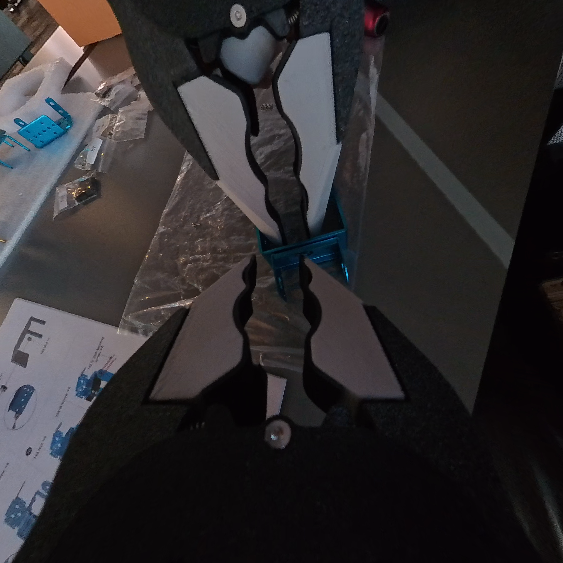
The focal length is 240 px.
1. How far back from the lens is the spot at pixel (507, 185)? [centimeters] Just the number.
14.8
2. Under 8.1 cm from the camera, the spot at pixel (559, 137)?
nope
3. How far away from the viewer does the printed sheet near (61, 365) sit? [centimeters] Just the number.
19.5
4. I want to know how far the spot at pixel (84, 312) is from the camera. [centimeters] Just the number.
20.7
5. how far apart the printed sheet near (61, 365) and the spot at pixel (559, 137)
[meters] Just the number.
0.428
